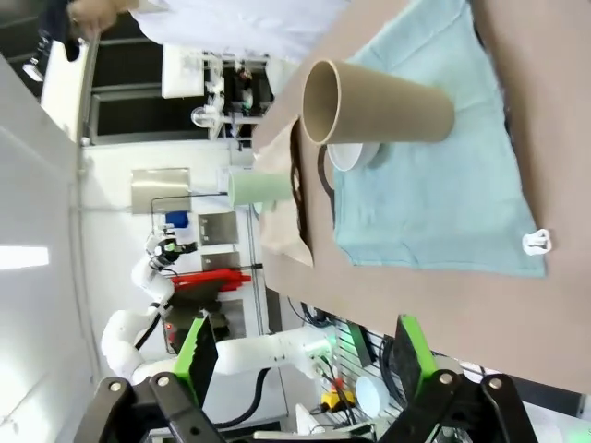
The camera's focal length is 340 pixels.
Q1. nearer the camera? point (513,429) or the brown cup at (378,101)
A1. point (513,429)

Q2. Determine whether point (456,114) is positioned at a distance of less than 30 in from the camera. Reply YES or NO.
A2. YES

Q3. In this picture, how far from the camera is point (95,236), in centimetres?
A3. 394.4 cm

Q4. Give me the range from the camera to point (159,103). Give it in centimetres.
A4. 420.8 cm

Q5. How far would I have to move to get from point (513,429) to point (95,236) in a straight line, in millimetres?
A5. 4795 mm

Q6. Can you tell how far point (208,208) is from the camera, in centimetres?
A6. 441.7 cm

